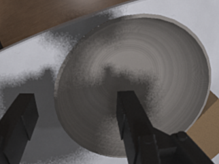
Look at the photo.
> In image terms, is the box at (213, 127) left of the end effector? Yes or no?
no
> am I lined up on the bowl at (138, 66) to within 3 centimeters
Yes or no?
no
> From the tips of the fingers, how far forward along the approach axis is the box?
7.9 centimeters
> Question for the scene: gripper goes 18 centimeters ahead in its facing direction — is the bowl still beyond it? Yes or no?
no
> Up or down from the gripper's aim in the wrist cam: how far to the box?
10.3 centimeters down
